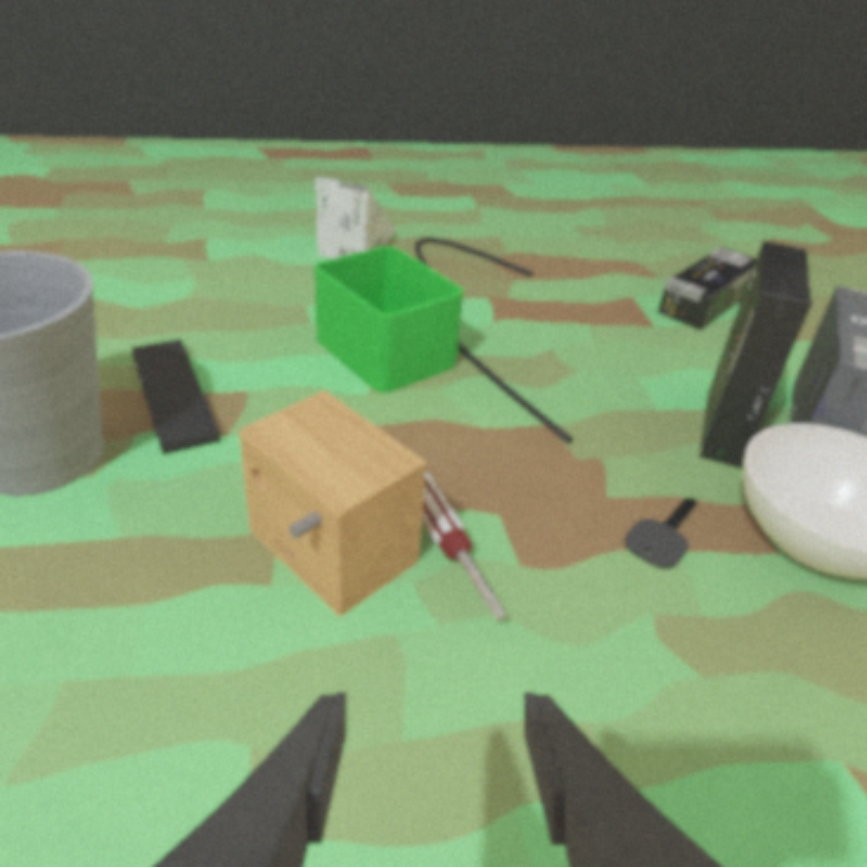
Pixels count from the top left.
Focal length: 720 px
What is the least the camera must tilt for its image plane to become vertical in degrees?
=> 38 degrees.
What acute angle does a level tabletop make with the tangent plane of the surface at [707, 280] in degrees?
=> 1 degree.
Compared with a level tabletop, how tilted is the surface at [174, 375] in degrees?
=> 0 degrees.
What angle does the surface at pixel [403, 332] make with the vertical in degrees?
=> 0 degrees.
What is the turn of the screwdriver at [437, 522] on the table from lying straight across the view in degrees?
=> 65 degrees.
